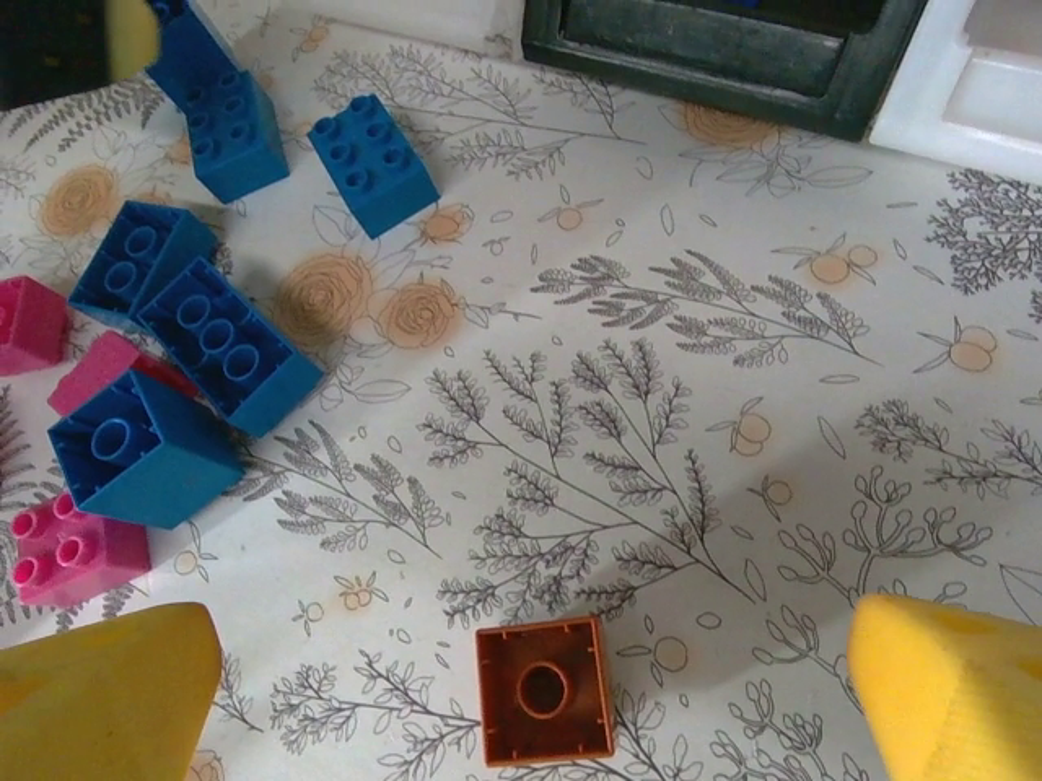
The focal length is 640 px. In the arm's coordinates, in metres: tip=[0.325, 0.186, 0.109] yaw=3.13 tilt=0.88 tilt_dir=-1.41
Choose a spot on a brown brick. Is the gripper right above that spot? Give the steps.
Brown brick: pixel (544, 690)
Where the gripper would land: (591, 648)
Error right in the image ≈ -0.013 m
Error up in the image ≈ -0.009 m
Image right, in the arm's axes = (cos(yaw), sin(yaw)) = (cos(3.13), sin(3.13)) = (-1.000, 0.012)
Image up, in the arm's axes = (-sin(yaw), cos(yaw)) = (-0.012, -1.000)
Move = error right × image right + error up × image up = -0.013 × (-1.000, 0.012) + (-0.009) × (-0.012, -1.000) = (0.013, 0.009) m
Goal = tip + move = (0.325, 0.186) + (0.013, 0.009) = (0.338, 0.195) m
Length of the move = √(0.013² + 0.009²) = 0.016 m
Lined up (within 0.02 m)? 0.016 < 0.02, so yes
